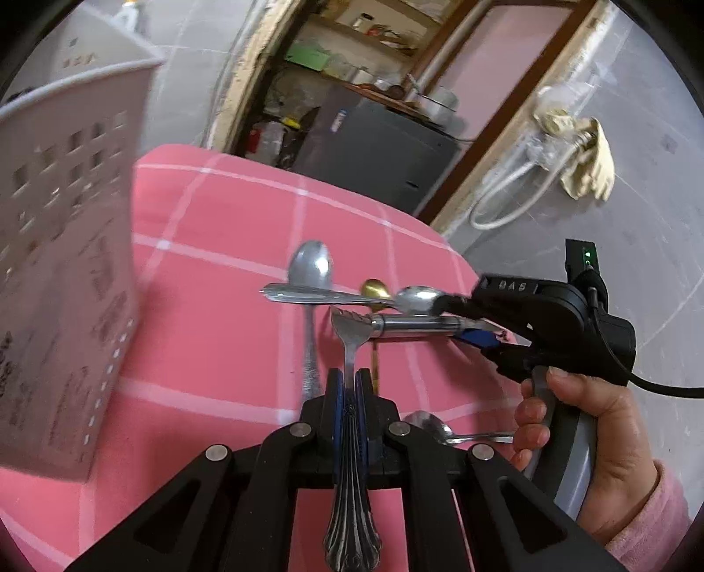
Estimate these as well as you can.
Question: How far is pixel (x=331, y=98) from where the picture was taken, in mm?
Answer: Approximately 999 millimeters.

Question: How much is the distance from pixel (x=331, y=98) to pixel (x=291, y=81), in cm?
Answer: roughly 61.0 centimeters

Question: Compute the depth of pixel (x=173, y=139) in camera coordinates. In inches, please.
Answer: 17.5 inches from the camera.

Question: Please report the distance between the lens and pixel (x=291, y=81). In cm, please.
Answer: Depth: 126.5 centimeters.

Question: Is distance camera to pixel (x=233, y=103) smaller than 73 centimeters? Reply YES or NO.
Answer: YES

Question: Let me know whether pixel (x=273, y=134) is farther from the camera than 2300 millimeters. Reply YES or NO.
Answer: NO

